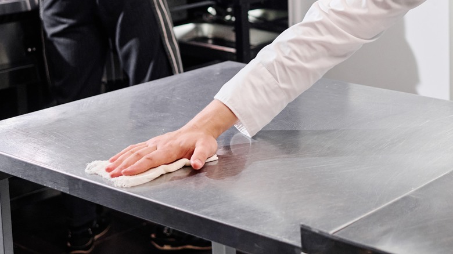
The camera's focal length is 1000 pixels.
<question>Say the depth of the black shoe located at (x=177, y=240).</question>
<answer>3.03 m</answer>
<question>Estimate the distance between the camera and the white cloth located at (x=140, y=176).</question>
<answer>1.72 m</answer>
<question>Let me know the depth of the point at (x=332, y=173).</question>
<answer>1.72 m</answer>
